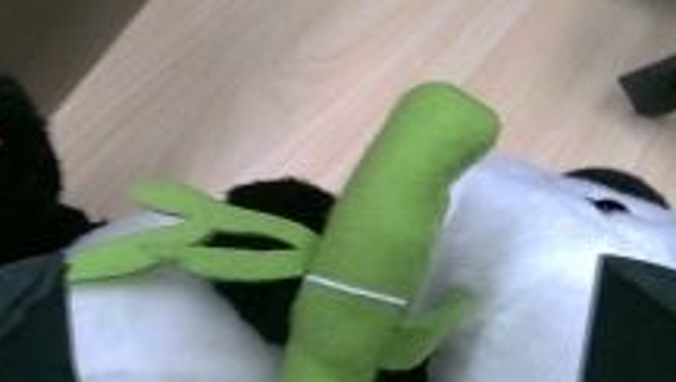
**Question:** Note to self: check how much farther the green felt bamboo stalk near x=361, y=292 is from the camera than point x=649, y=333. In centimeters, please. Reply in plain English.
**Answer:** Depth difference is 2.4 centimeters.

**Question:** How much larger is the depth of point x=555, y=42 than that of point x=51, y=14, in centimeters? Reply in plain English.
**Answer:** Roughly 8.9 centimeters farther from the camera.

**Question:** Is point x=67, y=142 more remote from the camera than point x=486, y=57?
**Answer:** No

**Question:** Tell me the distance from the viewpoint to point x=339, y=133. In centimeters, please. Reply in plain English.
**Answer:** 30.0 centimeters from the camera.

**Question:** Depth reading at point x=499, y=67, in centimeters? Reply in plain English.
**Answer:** I'd estimate 33.8 centimeters.

